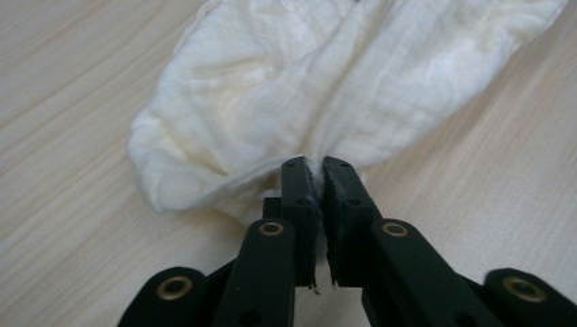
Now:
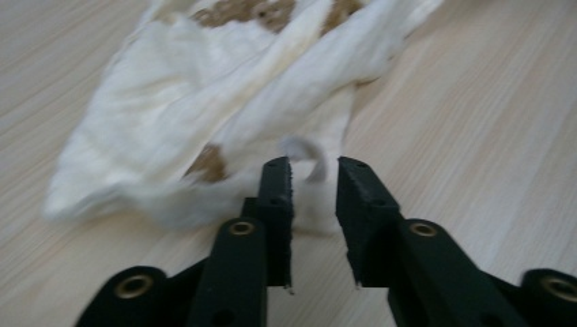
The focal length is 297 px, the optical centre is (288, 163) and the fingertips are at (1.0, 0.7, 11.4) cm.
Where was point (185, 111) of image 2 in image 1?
[270, 98]
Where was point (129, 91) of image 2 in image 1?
[211, 72]
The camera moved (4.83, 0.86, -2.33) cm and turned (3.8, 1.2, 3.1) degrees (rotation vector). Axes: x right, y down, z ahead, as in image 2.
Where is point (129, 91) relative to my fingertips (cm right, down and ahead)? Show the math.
Match in image 1: (211, 72)
Lens distortion: small
With the camera's turn undone = (211, 72) rotated by (-3.8, -1.2, -3.1) degrees = (201, 97)
Parallax in x = 201 - 129 = 72 px
Pixels from centre = 201 - 288 = -87 px
Depth = (focal length * move right - pixels from centre * move ahead) / parallax = (297 * 4.83 - (-87) * (-2.33)) / 72 = (1434.51 - 202.71) / 72 = 1231.8 / 72 = 17.1 cm
Right of the camera = (x - centre x) * depth / focal length = (129 - 288) * 17.1 / 297 = -9.2 cm
Down from the camera = (y - centre y) * depth / focal length = (91 - 163) * 17.1 / 297 = -4.1 cm
From the fingertips = (right, down, depth) - fingertips = (-9.2, -4.1, 17.1) - (1.0, 0.7, 11.4) = (-10.2, -4.8, 5.7) cm
Between the fingers? no
